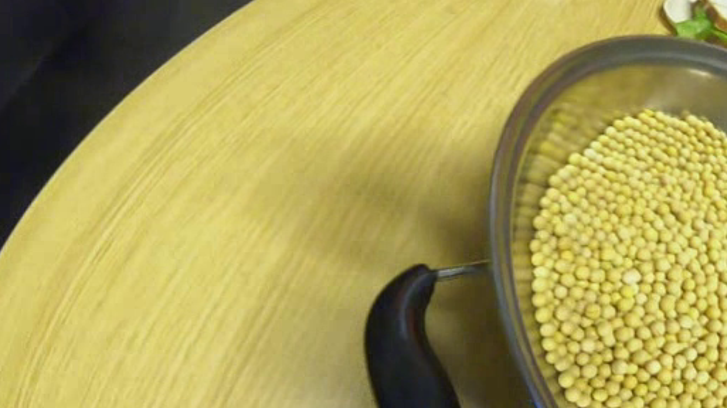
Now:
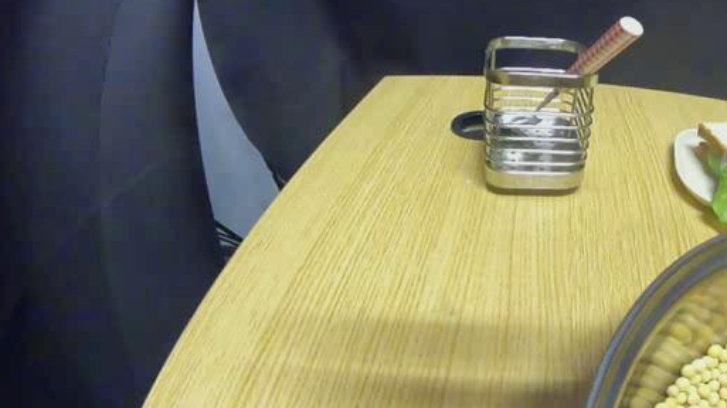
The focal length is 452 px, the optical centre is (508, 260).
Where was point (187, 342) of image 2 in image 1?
[259, 0]
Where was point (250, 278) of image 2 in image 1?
out of view
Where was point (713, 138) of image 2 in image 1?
out of view
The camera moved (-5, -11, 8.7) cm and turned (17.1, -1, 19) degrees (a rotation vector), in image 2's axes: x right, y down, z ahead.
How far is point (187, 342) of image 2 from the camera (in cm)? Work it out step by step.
In image 1: (259, 0)
Lens distortion: too large to triangulate
Depth ≈ 18.5 cm
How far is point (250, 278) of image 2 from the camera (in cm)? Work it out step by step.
In image 1: out of view, so can't triangulate
Depth ≈ 22.3 cm
